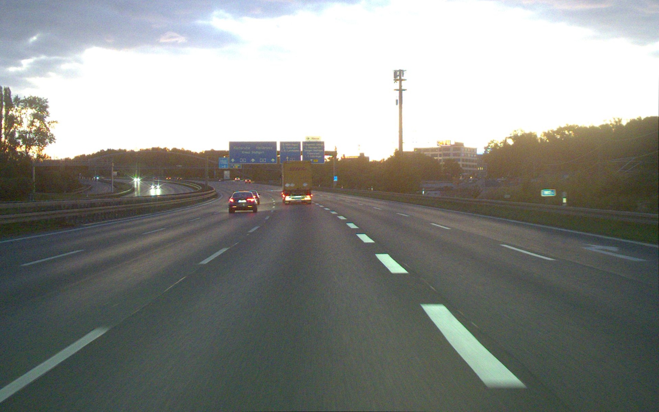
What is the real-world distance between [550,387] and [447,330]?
3740mm

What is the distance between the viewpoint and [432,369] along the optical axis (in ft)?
33.1

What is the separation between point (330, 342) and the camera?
474 inches

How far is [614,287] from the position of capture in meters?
18.3

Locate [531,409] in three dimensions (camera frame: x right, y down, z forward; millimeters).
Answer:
(1442, 1459, 8313)

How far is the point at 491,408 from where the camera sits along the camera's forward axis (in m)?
8.32

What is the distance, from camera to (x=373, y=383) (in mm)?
9438

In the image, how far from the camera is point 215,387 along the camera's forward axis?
9330mm

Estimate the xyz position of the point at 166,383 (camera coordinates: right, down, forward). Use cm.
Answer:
(-128, 144, 938)

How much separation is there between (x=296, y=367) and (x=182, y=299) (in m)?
6.51

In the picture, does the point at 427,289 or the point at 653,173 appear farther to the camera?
the point at 653,173

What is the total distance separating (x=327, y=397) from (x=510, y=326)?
490 cm

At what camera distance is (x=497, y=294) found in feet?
56.6

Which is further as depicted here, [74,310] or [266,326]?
[74,310]

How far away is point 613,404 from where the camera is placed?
27.9 feet

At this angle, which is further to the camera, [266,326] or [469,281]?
[469,281]

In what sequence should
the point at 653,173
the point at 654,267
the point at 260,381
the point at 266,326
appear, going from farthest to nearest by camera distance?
the point at 653,173
the point at 654,267
the point at 266,326
the point at 260,381

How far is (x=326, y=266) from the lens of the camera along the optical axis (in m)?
23.4

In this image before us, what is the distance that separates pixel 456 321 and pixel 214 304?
371cm

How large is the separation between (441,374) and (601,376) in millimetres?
1326

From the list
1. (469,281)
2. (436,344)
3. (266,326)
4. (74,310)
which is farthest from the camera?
(469,281)

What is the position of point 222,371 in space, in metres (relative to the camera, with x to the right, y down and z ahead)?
(-0.90, 1.44, 10.05)

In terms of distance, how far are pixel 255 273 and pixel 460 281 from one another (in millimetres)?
4125
